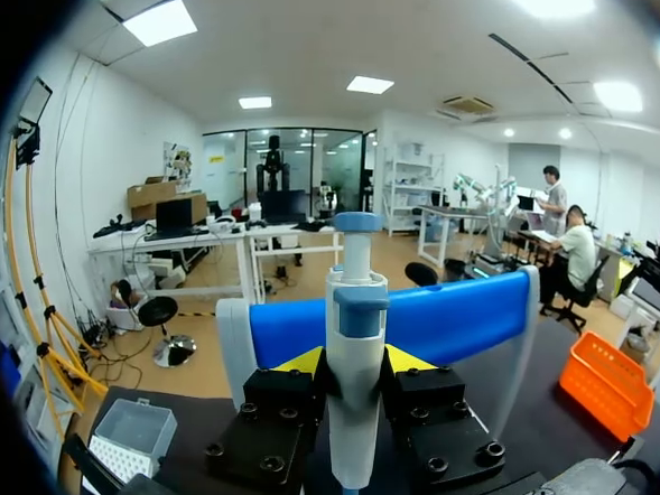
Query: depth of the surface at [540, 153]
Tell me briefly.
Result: Roughly 3.5m from the viewpoint.
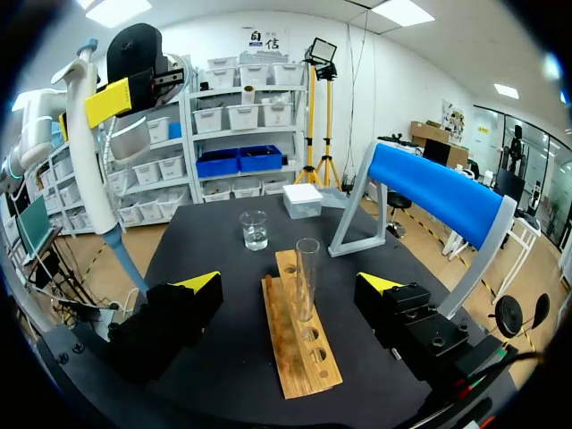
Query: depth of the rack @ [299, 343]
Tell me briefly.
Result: Roughly 0.2m from the viewpoint.
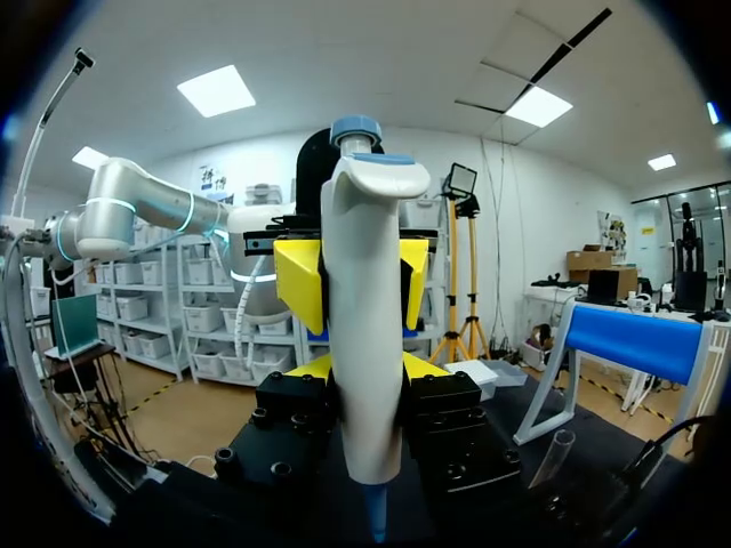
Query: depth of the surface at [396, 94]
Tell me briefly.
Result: Roughly 1.8m from the viewpoint.
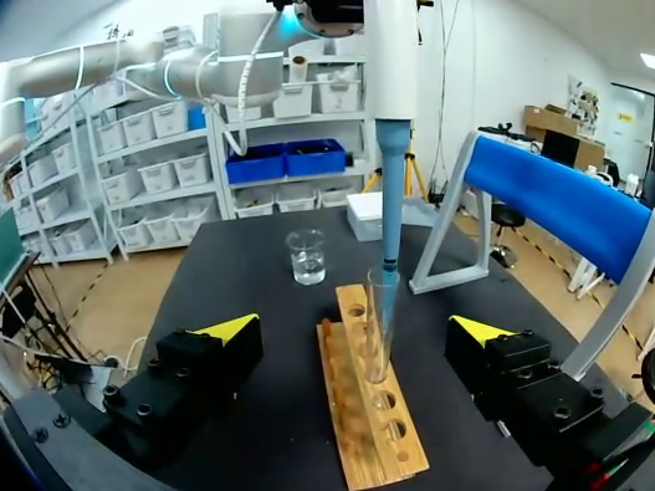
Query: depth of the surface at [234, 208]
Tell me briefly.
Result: Roughly 1.9m from the viewpoint.
